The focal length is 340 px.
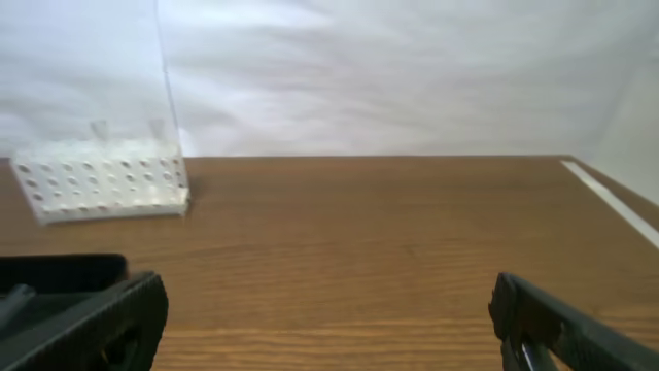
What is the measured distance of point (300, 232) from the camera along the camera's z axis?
1.424 ft

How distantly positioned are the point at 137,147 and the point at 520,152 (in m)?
0.684

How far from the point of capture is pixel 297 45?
1.796 ft

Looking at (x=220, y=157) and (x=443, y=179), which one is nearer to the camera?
(x=443, y=179)

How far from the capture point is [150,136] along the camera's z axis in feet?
1.961

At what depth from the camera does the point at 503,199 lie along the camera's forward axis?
0.526m

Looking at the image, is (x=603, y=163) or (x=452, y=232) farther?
(x=603, y=163)

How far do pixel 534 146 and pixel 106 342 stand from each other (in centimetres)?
77.5

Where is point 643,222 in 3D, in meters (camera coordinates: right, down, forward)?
(0.451, 0.048, 0.481)

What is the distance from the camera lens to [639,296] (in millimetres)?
355

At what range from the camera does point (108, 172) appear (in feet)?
1.358

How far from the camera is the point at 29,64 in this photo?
0.526 meters

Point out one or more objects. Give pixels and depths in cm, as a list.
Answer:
- pale strip (618, 206): 51.9 cm
- rack (103, 180): 41.8 cm
- tray (62, 270): 31.7 cm

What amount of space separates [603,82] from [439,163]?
0.340m

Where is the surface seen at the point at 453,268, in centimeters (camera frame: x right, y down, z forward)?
(14.1, 9.1, 38.3)

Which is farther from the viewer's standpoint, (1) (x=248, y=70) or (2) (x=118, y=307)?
(1) (x=248, y=70)

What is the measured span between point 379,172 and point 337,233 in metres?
0.194

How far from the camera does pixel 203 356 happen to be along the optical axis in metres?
0.280
